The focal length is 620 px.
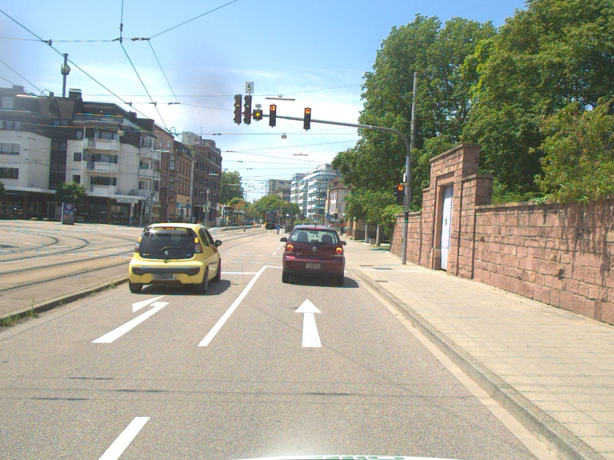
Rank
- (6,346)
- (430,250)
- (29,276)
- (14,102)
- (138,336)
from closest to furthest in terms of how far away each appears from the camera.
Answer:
(6,346) → (138,336) → (29,276) → (430,250) → (14,102)

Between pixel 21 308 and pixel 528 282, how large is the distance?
9756 millimetres

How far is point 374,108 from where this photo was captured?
126ft

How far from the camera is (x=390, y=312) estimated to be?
36.1 feet

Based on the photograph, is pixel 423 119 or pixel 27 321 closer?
pixel 27 321

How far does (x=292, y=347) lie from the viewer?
770 cm

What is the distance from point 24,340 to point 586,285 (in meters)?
8.71

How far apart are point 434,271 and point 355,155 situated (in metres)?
16.9

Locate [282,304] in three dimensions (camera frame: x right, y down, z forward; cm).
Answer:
(-47, 135, 1182)

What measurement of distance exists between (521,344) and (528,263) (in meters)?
6.05

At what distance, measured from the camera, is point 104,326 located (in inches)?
360

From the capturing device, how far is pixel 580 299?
10611mm

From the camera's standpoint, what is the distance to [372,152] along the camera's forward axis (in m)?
34.4

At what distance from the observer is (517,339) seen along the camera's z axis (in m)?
7.91

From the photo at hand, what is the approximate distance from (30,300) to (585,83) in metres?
20.2

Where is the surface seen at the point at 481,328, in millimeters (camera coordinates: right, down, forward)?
(2471, 1335, 8715)

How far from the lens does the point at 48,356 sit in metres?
7.08

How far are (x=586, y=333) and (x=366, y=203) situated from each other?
43.3m

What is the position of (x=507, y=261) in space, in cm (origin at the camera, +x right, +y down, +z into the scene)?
(473, 71, 1453)

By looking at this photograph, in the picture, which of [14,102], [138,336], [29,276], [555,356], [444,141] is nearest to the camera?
[555,356]

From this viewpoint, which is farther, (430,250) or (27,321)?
(430,250)

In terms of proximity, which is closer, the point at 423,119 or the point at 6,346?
the point at 6,346

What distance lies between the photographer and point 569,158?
1027cm
